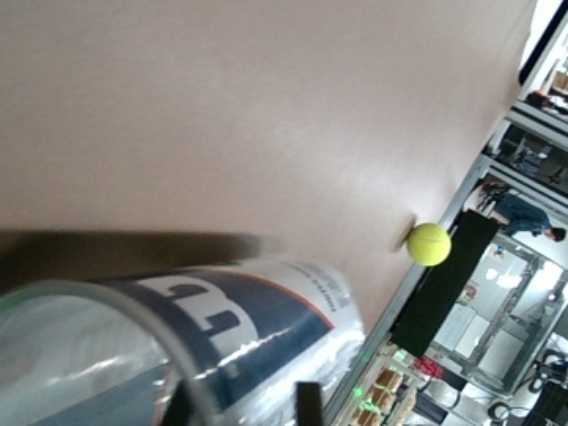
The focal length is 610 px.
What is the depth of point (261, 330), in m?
0.171
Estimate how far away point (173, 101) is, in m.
0.177
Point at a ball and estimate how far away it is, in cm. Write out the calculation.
Position in the image: (428, 242)
Opposite edges: (414, 259), (444, 229)
Size in pixels = sqrt((444 - 414)**2 + (259 - 229)**2) = 42 px
Real size ~ 6.9 cm
Distance from the camera = focal length * real size / size in pixels = 610 * 6.9 / 42 = 100.2 cm
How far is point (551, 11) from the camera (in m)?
1.195
